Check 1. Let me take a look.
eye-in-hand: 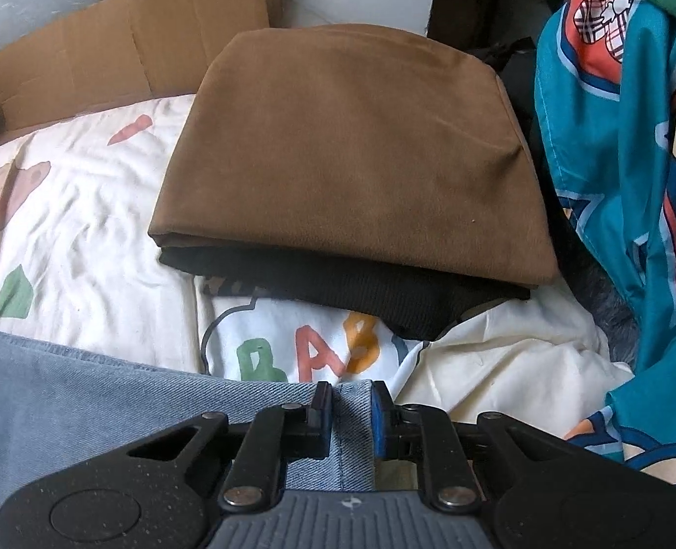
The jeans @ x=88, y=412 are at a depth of 18 cm.
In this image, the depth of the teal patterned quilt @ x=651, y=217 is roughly 18 cm.
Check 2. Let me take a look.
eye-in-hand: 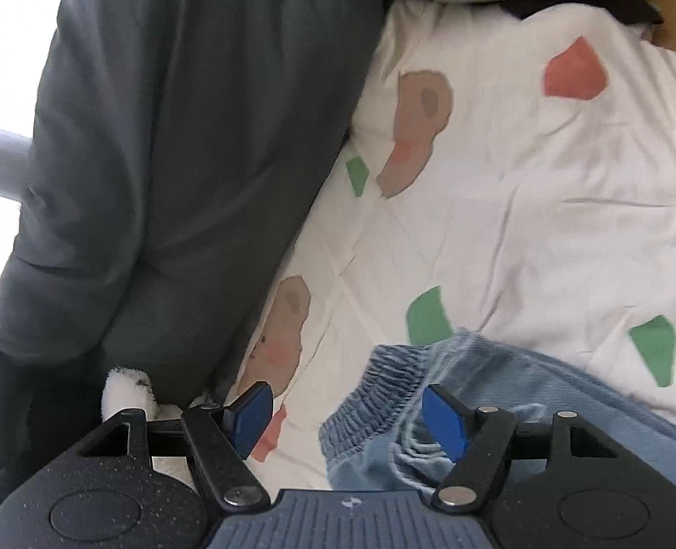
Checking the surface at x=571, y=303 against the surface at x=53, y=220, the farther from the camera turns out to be the surface at x=53, y=220.
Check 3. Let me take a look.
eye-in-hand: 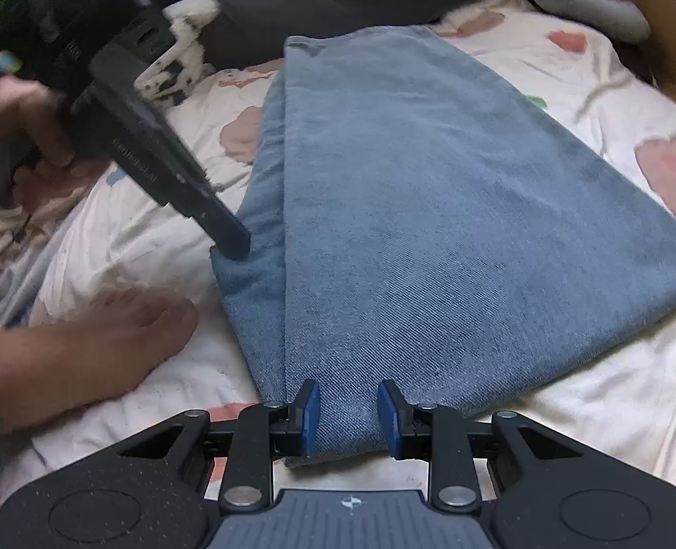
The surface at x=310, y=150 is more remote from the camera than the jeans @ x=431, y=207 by 6 cm.
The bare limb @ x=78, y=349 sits 18 cm from the camera.
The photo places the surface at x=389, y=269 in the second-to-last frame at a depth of 39 cm.
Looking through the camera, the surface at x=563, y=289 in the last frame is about 17 cm away.
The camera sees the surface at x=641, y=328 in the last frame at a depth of 15 cm.
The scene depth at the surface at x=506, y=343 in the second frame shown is 29 cm.
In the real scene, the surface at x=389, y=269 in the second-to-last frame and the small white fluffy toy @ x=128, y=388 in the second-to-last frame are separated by 39 cm, point to point.
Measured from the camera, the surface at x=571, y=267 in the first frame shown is 29 cm away.
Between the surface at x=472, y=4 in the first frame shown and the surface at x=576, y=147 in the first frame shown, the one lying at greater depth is the surface at x=472, y=4 in the first frame shown.
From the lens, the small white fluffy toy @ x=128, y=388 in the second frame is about 43 cm away.
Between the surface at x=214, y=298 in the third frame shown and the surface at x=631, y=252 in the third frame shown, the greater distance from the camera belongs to the surface at x=214, y=298 in the third frame shown.
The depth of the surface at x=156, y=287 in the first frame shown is 25 cm.
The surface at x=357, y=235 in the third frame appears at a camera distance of 21 cm.
